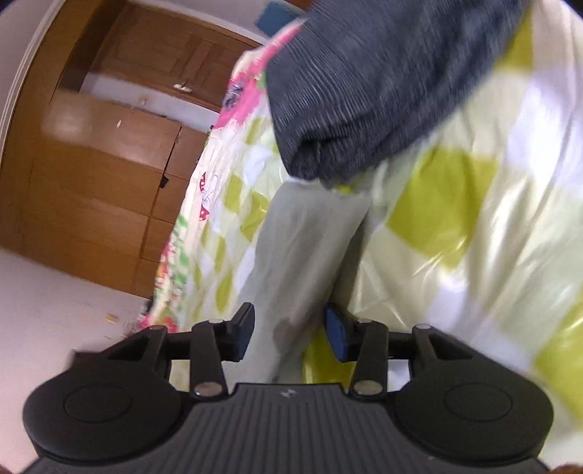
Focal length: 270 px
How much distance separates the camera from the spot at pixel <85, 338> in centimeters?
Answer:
About 158.4 centimetres.
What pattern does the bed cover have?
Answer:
Yellow-green patches on white, with some pink
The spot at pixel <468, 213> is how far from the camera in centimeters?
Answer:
About 9.5 centimetres.
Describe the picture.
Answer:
A tilted close-up shows a black gripper at a light grey piece of cloth on a bed with a colourful cover, with dark grey fabric nearby and brown wooden furniture behind.
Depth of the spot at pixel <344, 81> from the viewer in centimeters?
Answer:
About 14.6 centimetres.
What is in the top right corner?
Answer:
It is a dark grey piece of fabric, possibly a folded garment.
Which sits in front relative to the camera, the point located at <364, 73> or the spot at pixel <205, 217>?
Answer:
The point located at <364, 73>.
